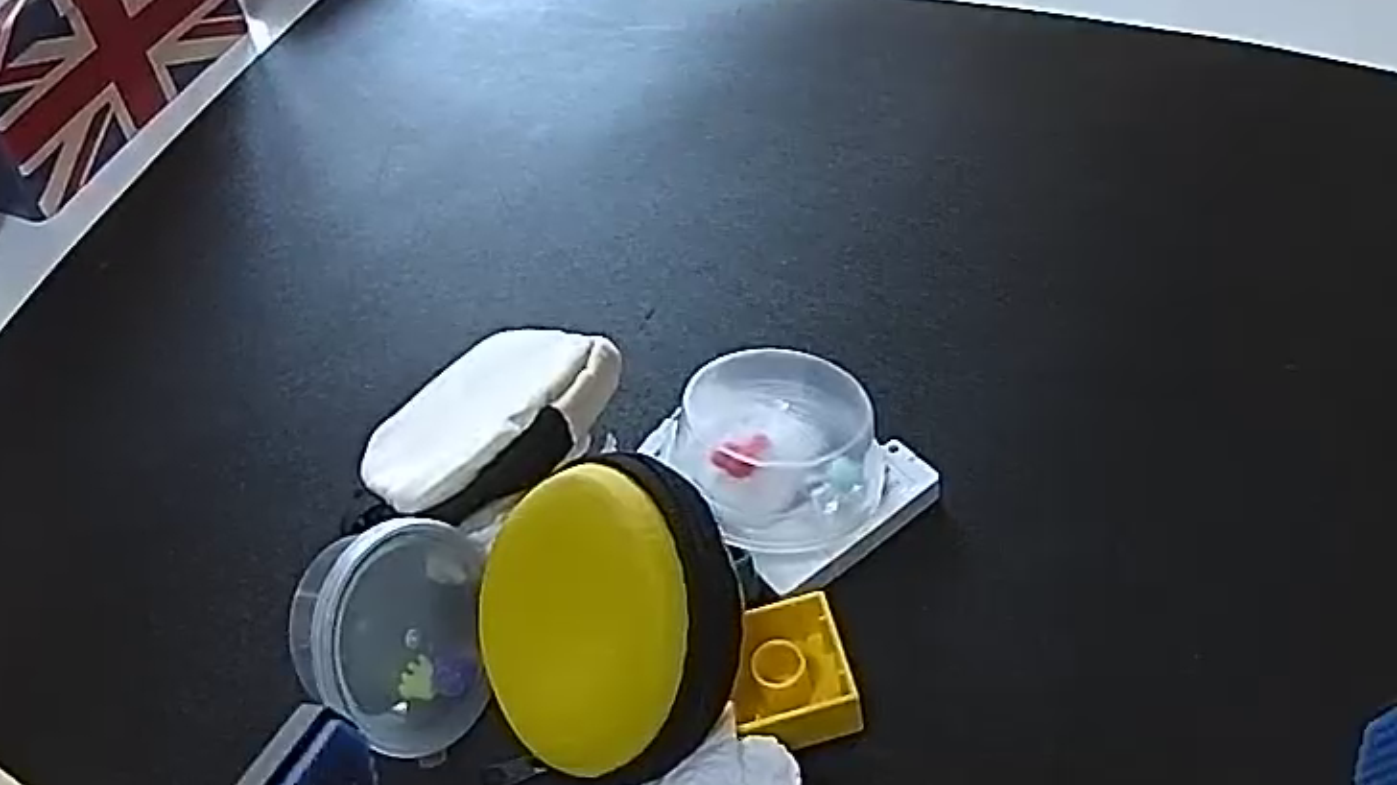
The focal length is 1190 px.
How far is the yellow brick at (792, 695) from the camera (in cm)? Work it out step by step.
True span ≈ 3.6 cm
Edges: (772, 603), (804, 747)
Span in the image = √((804 - 772)² + (747 - 603)²) = 148 px
Distance from the camera = focal length × true span / span in the image = 1190 × 3.6 / 148 = 28.9 cm
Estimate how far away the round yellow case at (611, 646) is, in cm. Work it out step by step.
True span ≈ 7.6 cm
Edges: (611, 450), (611, 784)
Span in the image = 784 - 450 = 334 px
Distance from the camera = focal length × true span / span in the image = 1190 × 7.6 / 334 = 27.1 cm
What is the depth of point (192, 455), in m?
0.361
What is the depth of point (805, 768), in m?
0.280
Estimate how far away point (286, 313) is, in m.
0.404
